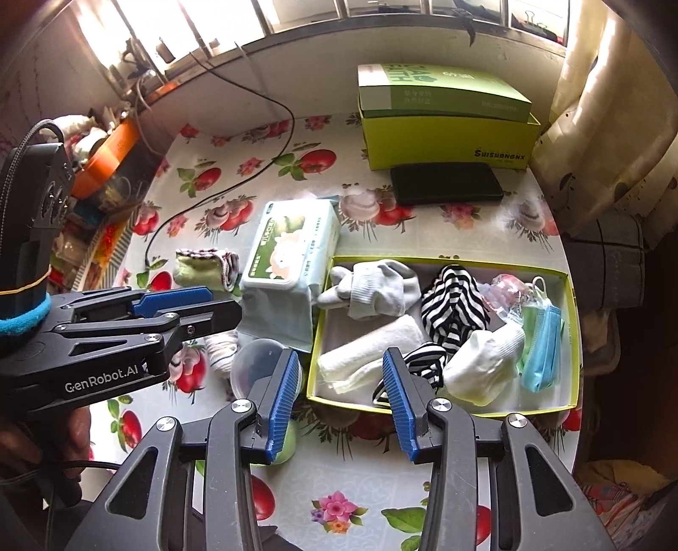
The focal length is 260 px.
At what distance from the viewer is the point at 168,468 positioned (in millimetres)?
46

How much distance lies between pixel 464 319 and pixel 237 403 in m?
0.218

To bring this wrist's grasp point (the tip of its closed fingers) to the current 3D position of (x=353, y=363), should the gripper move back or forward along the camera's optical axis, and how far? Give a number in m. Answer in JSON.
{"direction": "forward", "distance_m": 0.110}

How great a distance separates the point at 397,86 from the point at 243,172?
0.331 m

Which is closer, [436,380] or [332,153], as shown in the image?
[436,380]

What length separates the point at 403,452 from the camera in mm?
217

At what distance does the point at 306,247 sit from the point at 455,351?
0.597 feet

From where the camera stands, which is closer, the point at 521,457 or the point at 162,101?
the point at 521,457

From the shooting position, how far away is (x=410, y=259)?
26.4 centimetres

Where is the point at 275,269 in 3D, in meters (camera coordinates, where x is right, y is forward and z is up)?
(-0.063, 0.253, 0.018)

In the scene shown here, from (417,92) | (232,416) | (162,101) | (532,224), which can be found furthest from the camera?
(162,101)

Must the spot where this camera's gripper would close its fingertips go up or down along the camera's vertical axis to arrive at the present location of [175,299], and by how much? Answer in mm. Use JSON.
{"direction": "up", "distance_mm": 29}

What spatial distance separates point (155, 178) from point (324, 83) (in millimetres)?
406

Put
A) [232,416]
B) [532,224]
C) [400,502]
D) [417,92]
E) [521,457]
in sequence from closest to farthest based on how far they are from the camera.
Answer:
[521,457] → [232,416] → [400,502] → [417,92] → [532,224]

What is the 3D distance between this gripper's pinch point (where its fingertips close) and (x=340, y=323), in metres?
0.142

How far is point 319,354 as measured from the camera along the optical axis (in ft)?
0.831

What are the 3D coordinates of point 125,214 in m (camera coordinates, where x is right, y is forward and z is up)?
(-0.586, 0.518, 0.203)

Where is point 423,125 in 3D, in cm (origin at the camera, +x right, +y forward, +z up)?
(11.4, 29.0, 22.0)

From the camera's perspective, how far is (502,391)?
0.214 m

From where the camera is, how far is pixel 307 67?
1.161 ft

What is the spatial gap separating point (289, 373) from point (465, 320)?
0.629ft

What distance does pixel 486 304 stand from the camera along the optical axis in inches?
9.00

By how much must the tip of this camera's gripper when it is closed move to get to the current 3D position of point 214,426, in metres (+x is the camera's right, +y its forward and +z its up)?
(-0.040, -0.062, -0.007)

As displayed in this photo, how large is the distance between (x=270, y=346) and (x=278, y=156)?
0.372 m

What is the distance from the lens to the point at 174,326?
10.6 centimetres

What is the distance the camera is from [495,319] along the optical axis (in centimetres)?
22.2

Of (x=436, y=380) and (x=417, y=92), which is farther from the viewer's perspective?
(x=417, y=92)
